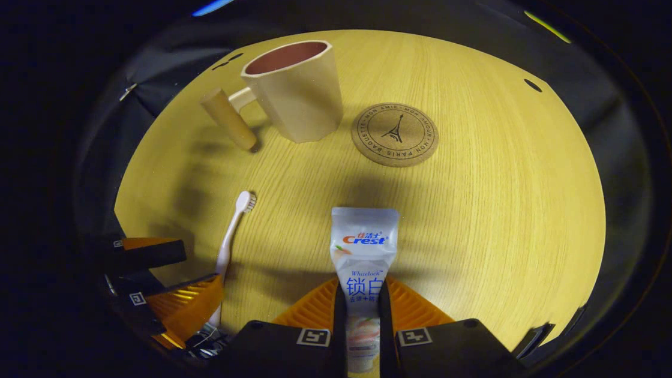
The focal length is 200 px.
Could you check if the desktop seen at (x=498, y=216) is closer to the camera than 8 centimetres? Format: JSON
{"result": false}
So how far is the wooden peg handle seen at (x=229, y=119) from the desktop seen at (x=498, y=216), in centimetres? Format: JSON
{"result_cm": 27.5}
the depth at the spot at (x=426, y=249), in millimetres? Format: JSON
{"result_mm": 144}
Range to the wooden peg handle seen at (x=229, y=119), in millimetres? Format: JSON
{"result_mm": 144}
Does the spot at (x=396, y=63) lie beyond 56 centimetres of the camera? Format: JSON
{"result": false}
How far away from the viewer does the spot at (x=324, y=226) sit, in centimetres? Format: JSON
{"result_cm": 17.0}
